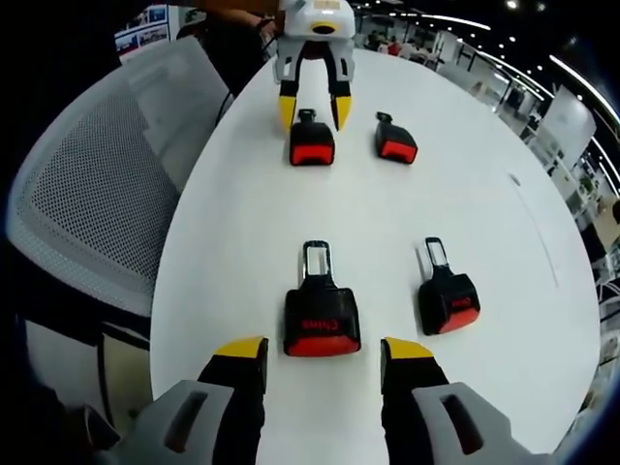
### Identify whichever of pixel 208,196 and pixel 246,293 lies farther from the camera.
pixel 208,196

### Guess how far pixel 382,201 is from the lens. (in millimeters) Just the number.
211

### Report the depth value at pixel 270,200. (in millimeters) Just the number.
202

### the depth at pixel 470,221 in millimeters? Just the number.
210

